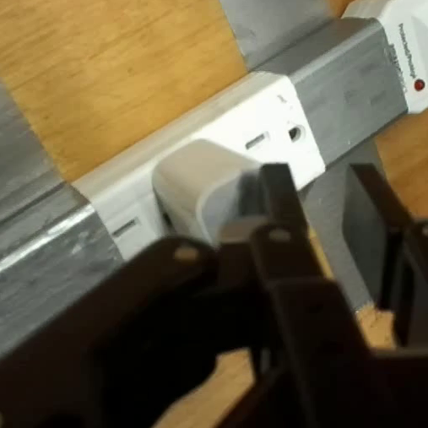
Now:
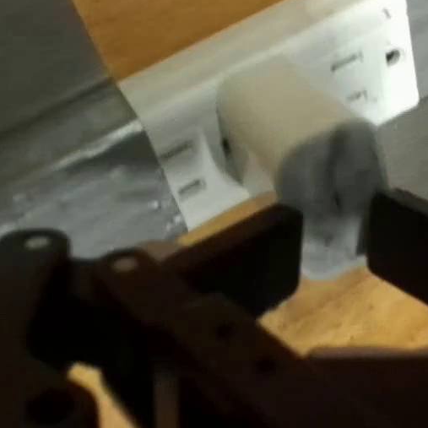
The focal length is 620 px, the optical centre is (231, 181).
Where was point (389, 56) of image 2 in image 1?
[292, 133]
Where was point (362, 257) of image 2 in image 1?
hidden
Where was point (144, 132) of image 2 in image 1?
[96, 213]
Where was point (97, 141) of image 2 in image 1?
[57, 225]
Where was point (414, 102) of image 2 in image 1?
[322, 169]
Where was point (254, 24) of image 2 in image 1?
[178, 123]
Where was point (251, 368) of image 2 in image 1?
on the gripper
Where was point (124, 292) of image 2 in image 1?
on the gripper
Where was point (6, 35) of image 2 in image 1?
out of view
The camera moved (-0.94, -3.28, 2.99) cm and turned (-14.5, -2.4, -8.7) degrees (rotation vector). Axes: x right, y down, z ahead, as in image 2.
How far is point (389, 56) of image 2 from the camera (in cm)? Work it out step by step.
Same point in image 1: (292, 133)
Lens distortion: small
Corrected for the turn = (292, 133) rotated by (14.5, 2.4, 8.7) degrees = (342, -19)
Shift in y = -19 - 56 = -75 px
Pixels from centre = -19 - 181 = -200 px
Depth = (focal length × move down - pixels from centre × move ahead) / shift = (620 × (-3.28) - (-200) × 2.99) / (-75) = (-2033.6 - (-598)) / (-75) = -1435.6 / (-75) = 19.1 cm
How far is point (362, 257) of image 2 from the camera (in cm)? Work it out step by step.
Same point in image 1: hidden, so can't triangulate
Depth by eye ≈ 15.6 cm
